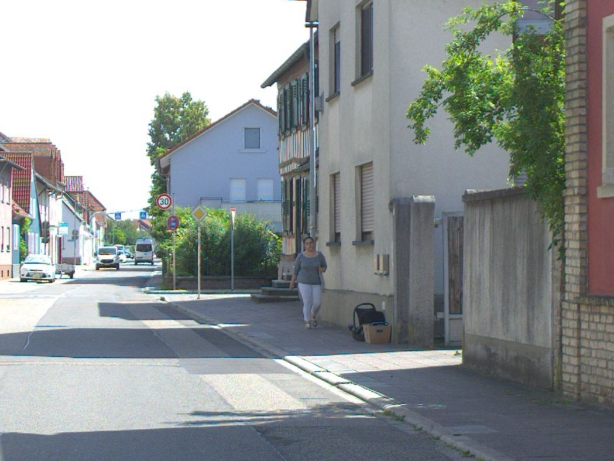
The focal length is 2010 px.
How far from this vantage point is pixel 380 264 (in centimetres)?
3291

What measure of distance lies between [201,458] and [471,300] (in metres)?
13.9

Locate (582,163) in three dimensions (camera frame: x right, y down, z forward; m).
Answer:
(2.55, -0.62, 18.79)

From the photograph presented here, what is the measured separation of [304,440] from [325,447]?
58 cm

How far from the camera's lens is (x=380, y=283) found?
3300 centimetres

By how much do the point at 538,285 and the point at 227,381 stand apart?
376 centimetres

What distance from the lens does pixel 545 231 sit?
20.7 metres

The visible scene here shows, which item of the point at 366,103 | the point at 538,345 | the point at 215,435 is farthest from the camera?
the point at 366,103

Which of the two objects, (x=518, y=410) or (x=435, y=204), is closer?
(x=518, y=410)

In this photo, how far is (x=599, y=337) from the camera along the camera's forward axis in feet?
59.8

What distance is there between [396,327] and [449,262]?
6.68ft

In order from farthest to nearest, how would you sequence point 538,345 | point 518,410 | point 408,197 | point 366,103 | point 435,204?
point 366,103 → point 408,197 → point 435,204 → point 538,345 → point 518,410

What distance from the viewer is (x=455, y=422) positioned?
16814 mm

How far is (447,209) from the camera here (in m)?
27.7

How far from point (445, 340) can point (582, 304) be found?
8.49 metres

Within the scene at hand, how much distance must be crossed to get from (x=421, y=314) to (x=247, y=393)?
897 centimetres

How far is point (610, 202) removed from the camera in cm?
1814

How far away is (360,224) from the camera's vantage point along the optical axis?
3526 cm

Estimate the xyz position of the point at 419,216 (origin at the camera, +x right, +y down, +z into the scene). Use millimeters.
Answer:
(1626, -203, 29079)

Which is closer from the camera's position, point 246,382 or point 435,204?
point 246,382

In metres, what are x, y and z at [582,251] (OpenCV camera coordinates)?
(2.55, 0.19, 18.74)

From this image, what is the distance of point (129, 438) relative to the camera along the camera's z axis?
15.8m
